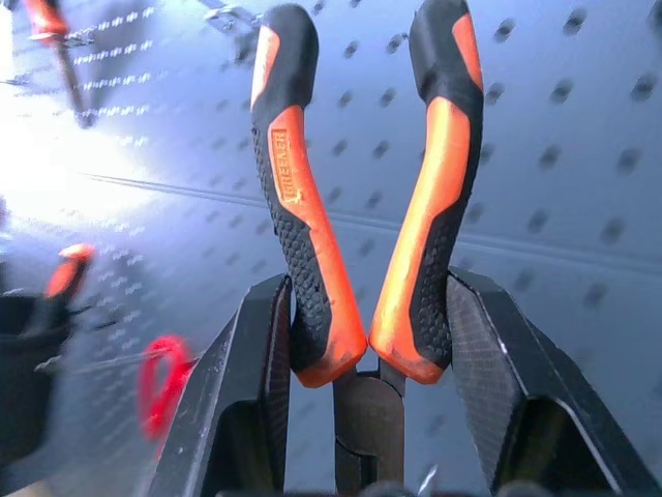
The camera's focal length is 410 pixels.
Prompt: From this vantage point, how far off is the spot at pixel [290, 319]? [cm] Roughly is fine. Tell me briefly.
Response: Maybe 9 cm.

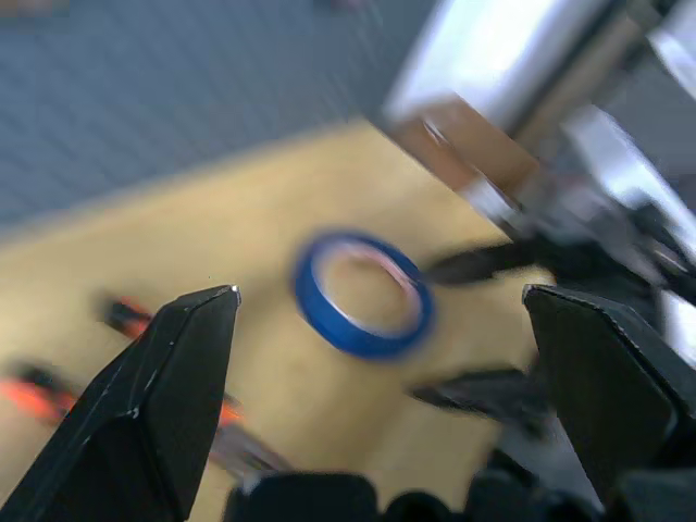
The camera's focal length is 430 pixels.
Prompt: From this vantage point, how far off is the spot at pixel [328, 411]? [cm] Roughly is fine. Tell me briefly.
Response: Maybe 25 cm.

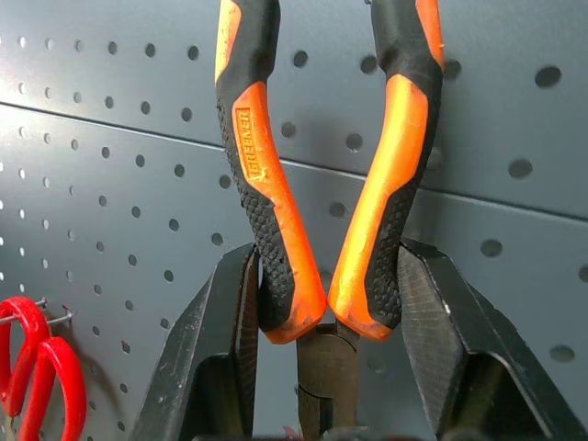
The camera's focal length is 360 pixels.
Prompt: From this vantage point, how far off is the spot at pixel [35, 406]? [cm] Roughly is fine. Tell me briefly.
Response: Maybe 19 cm.

